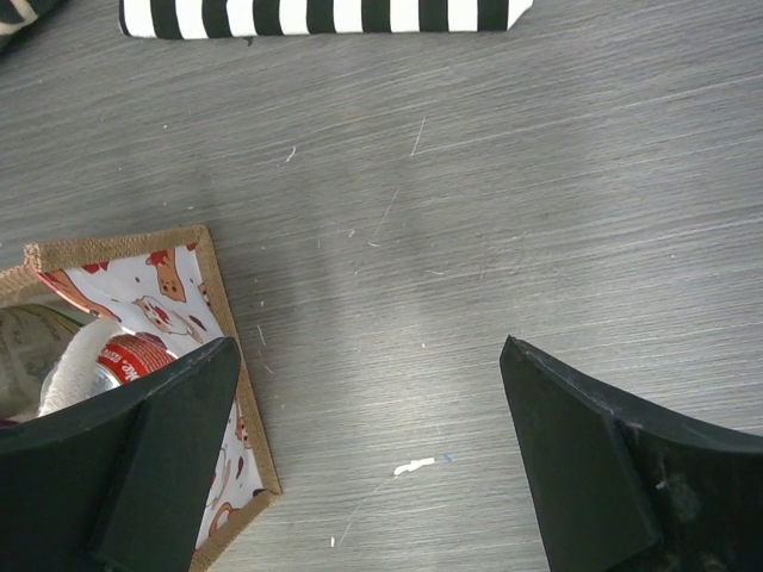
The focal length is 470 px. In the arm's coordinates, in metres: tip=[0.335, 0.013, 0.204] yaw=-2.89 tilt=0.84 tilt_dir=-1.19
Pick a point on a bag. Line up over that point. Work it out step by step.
Bag: at (155, 283)
Where the gripper would land: (410, 305)
Gap right in the picture ≈ -0.146 m
Gap up in the picture ≈ 0.017 m
Picture right, in the arm's axes = (cos(yaw), sin(yaw)) = (cos(-2.89), sin(-2.89)) = (-0.969, -0.249)
Picture up, in the arm's axes = (-sin(yaw), cos(yaw)) = (0.249, -0.969)
Move = gap right * picture right + gap up * picture up = -0.146 * (-0.969, -0.249) + 0.017 * (0.249, -0.969) = (0.146, 0.020) m
Target = tip + move = (0.335, 0.013) + (0.146, 0.020) = (0.481, 0.033) m
Distance to move = sqrt(0.146^2 + 0.020^2) = 0.147 m
Already lined up (within 0.02 m)? 0.147 >= 0.02, so no
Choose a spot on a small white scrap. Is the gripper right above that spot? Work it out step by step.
Small white scrap: at (420, 464)
Where the gripper would land: (410, 305)
Gap right in the picture ≈ 0.006 m
Gap up in the picture ≈ -0.119 m
Picture right, in the arm's axes = (cos(yaw), sin(yaw)) = (cos(-2.89), sin(-2.89)) = (-0.969, -0.249)
Picture up, in the arm's axes = (-sin(yaw), cos(yaw)) = (0.249, -0.969)
Move = gap right * picture right + gap up * picture up = 0.006 * (-0.969, -0.249) + (-0.119) * (0.249, -0.969) = (-0.035, 0.114) m
Target = tip + move = (0.335, 0.013) + (-0.035, 0.114) = (0.300, 0.127) m
Distance to move = sqrt((-0.035)^2 + 0.114^2) = 0.119 m
Lined up (within 0.02 m)? 0.119 >= 0.02, so no
